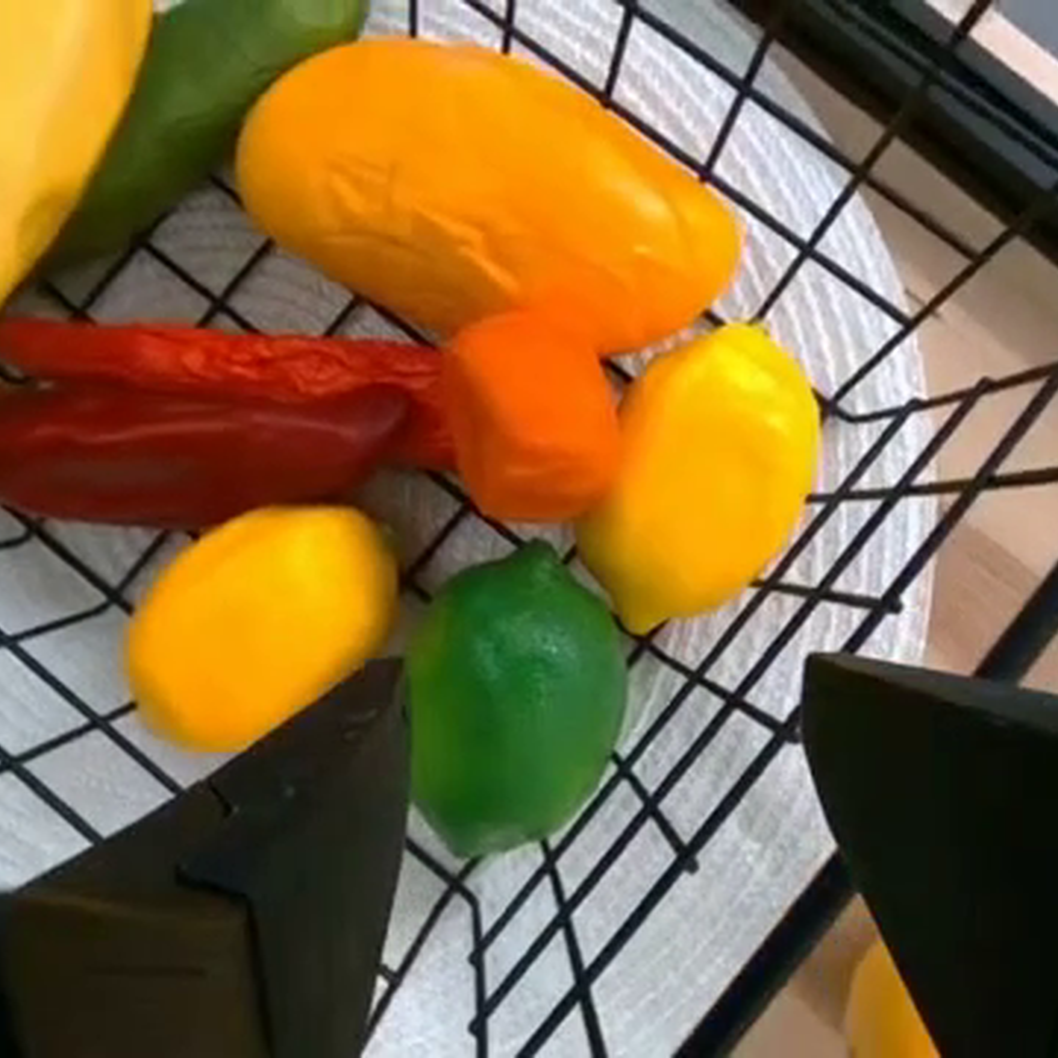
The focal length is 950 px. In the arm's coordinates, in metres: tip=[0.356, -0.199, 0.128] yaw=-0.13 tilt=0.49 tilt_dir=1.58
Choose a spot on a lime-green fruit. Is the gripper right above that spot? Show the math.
Lime-green fruit: pixel (512, 692)
Where the gripper would land: (605, 677)
Error right in the image: about -0.019 m
Error up in the image: about -0.002 m
Image right, in the arm's axes = (cos(yaw), sin(yaw)) = (cos(-0.13), sin(-0.13)) = (0.992, -0.130)
Image up, in the arm's axes = (-sin(yaw), cos(yaw)) = (0.130, 0.992)
Move = error right * image right + error up * image up = -0.019 * (0.992, -0.130) + (-0.002) * (0.130, 0.992) = (-0.019, 0.000) m
Target = tip + move = (0.356, -0.199) + (-0.019, 0.000) = (0.337, -0.199) m
Length of the move = sqrt((-0.019)^2 + 0.000^2) = 0.019 m
Lined up (within 0.02 m)? 0.019 < 0.02, so yes
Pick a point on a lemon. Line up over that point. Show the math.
Lemon: pixel (706, 468)
Where the gripper would land: (605, 677)
Error right in the image: about 0.021 m
Error up in the image: about 0.044 m
Image right, in the arm's axes = (cos(yaw), sin(yaw)) = (cos(-0.13), sin(-0.13)) = (0.992, -0.130)
Image up, in the arm's axes = (-sin(yaw), cos(yaw)) = (0.130, 0.992)
Move = error right * image right + error up * image up = 0.021 * (0.992, -0.130) + 0.044 * (0.130, 0.992) = (0.027, 0.041) m
Target = tip + move = (0.356, -0.199) + (0.027, 0.041) = (0.383, -0.158) m
Length of the move = sqrt(0.027^2 + 0.041^2) = 0.049 m
Lined up to begin with (within 0.02 m)? 0.049 >= 0.02, so no
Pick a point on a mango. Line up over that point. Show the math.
Mango: pixel (480, 192)
Where the gripper would land: (605, 677)
Error right in the image: about -0.025 m
Error up in the image: about 0.101 m
Image right, in the arm's axes = (cos(yaw), sin(yaw)) = (cos(-0.13), sin(-0.13)) = (0.992, -0.130)
Image up, in the arm's axes = (-sin(yaw), cos(yaw)) = (0.130, 0.992)
Move = error right * image right + error up * image up = -0.025 * (0.992, -0.130) + 0.101 * (0.130, 0.992) = (-0.012, 0.103) m
Target = tip + move = (0.356, -0.199) + (-0.012, 0.103) = (0.344, -0.096) m
Length of the move = sqrt((-0.012)^2 + 0.103^2) = 0.104 m
Lined up to begin with (within 0.02 m)? 0.104 >= 0.02, so no
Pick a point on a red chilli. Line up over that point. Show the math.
Red chilli: pixel (154, 442)
Where the gripper would land: (605, 677)
Error right in the image: about -0.100 m
Error up in the image: about 0.052 m
Image right, in the arm's axes = (cos(yaw), sin(yaw)) = (cos(-0.13), sin(-0.13)) = (0.992, -0.130)
Image up, in the arm's axes = (-sin(yaw), cos(yaw)) = (0.130, 0.992)
Move = error right * image right + error up * image up = -0.100 * (0.992, -0.130) + 0.052 * (0.130, 0.992) = (-0.092, 0.065) m
Target = tip + move = (0.356, -0.199) + (-0.092, 0.065) = (0.264, -0.134) m
Length of the move = sqrt((-0.092)^2 + 0.065^2) = 0.113 m
Lined up to begin with (within 0.02 m)? 0.113 >= 0.02, so no
